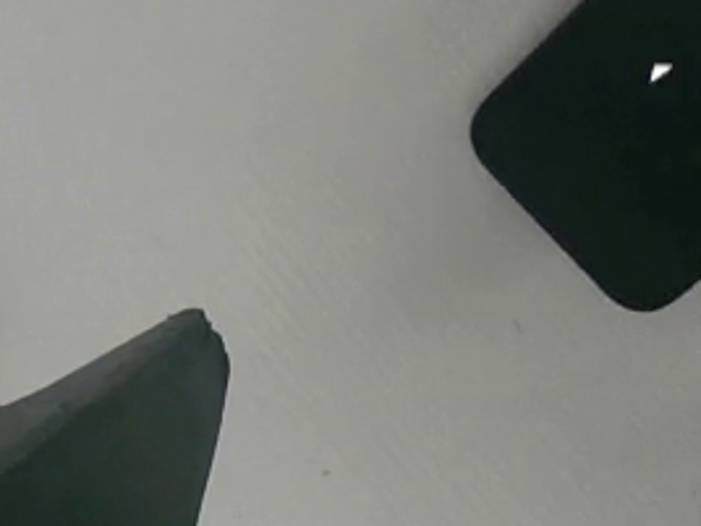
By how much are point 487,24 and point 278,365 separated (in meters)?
0.117

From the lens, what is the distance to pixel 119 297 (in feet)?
1.044

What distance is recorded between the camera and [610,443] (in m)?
0.274

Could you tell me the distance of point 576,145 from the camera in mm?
246

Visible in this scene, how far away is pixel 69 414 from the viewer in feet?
0.354

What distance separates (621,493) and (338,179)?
0.380 ft

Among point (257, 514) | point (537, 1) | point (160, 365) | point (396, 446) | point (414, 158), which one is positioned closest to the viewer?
point (160, 365)

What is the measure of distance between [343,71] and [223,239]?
62 mm

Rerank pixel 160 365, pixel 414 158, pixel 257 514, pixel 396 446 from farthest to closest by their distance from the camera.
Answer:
pixel 257 514
pixel 396 446
pixel 414 158
pixel 160 365

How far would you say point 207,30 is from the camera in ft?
0.916

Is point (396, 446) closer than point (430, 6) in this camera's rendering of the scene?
No

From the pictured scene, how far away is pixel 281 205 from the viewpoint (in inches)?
11.33

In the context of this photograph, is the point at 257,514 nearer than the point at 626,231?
No

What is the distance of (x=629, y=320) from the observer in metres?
0.261

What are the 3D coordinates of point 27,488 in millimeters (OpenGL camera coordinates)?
(-28, -20, -99)

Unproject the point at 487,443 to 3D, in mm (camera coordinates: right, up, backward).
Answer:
(39, -51, -288)

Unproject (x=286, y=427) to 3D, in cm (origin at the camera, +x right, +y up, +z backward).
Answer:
(-1.8, -4.8, -31.1)

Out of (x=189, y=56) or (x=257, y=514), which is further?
(x=257, y=514)

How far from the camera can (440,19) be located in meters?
0.254

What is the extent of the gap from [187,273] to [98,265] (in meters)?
0.029

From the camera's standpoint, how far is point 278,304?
299 millimetres

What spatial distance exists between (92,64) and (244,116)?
0.153ft

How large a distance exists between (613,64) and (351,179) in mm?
78
